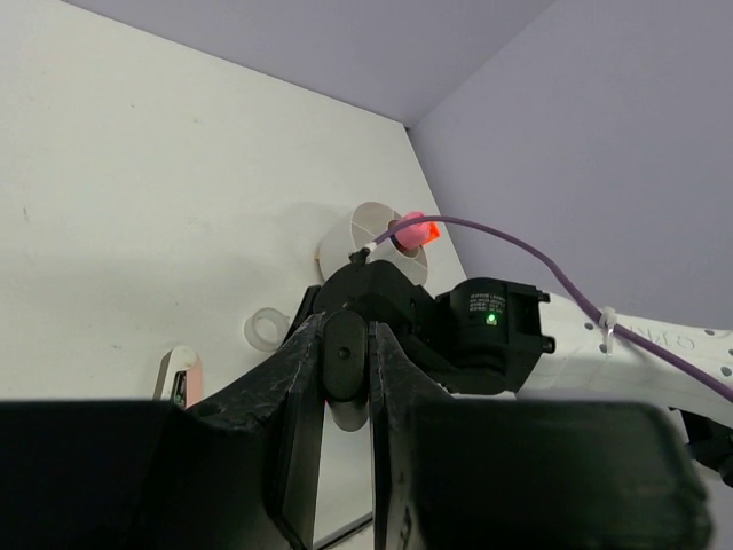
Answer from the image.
From the look of it, point <564, 197> is 32.6 inches from the camera.
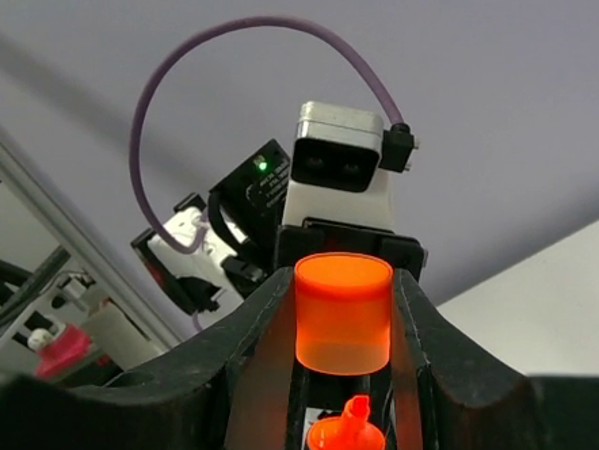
From the look of it, point <489, 359> is 3.2 inches from the camera.
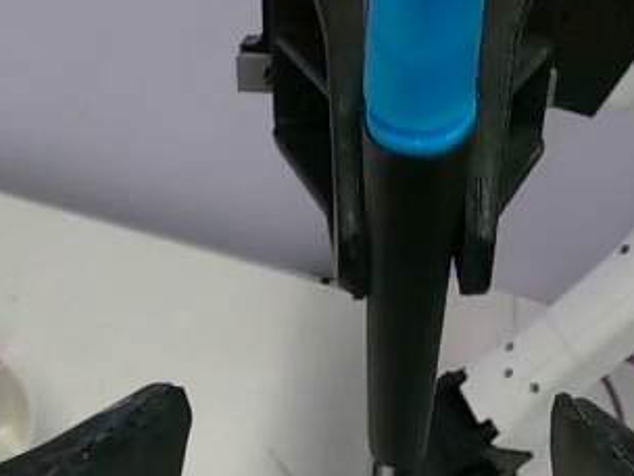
From the look of it, point <249, 57> is 8.3 inches from the camera.
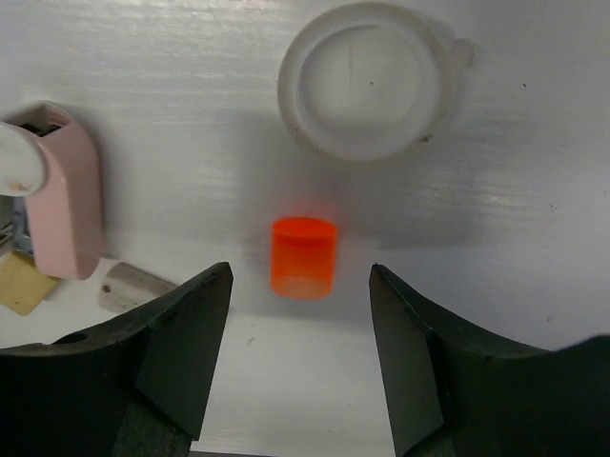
From the look of it, point <462, 113> is 5.1 inches from the camera.
